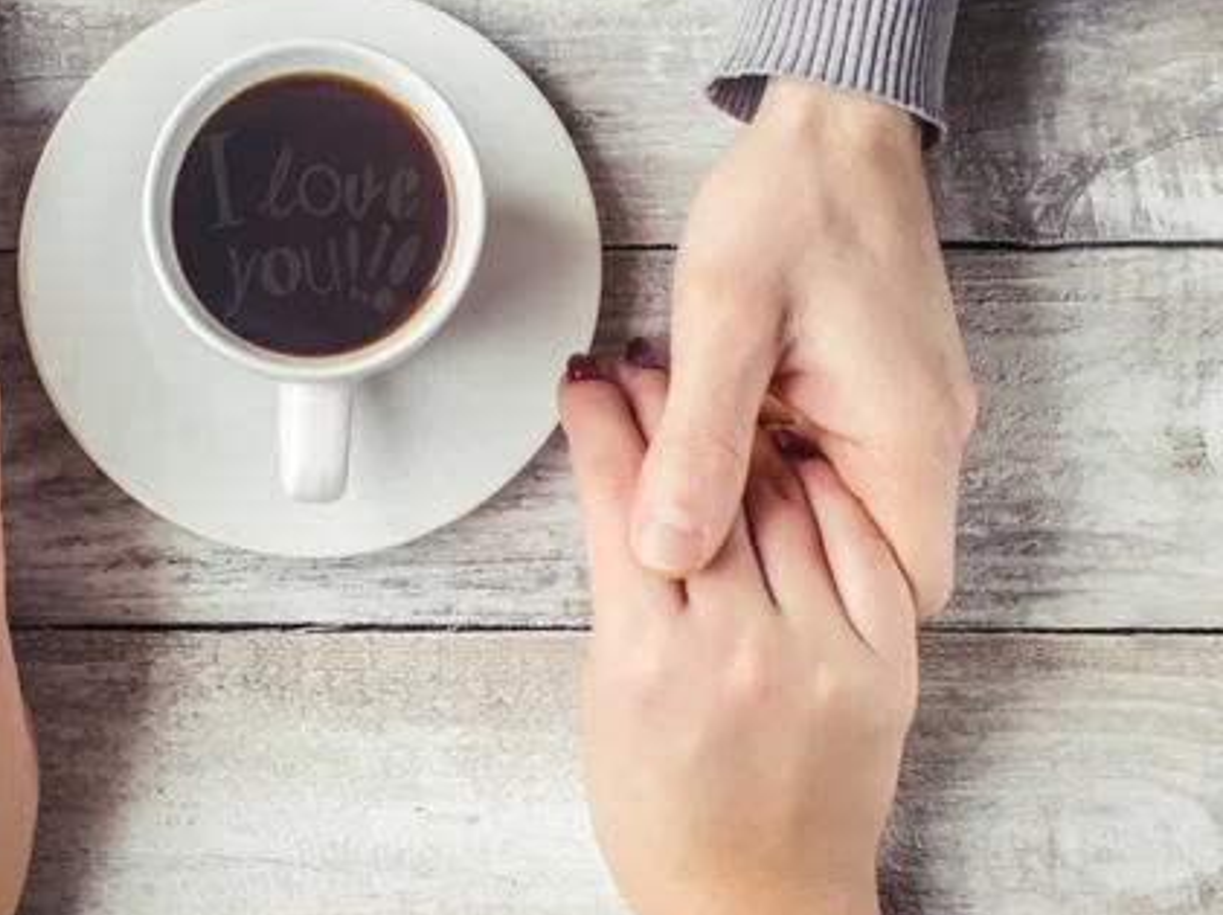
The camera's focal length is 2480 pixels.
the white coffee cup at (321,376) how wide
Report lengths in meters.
Best guess: 0.078 m.
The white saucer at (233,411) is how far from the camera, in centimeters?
Depth: 62.5 cm.
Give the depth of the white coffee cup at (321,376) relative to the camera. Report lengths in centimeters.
About 57.6 cm.
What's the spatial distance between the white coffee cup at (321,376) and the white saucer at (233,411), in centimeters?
Somewhere around 5.5 cm.
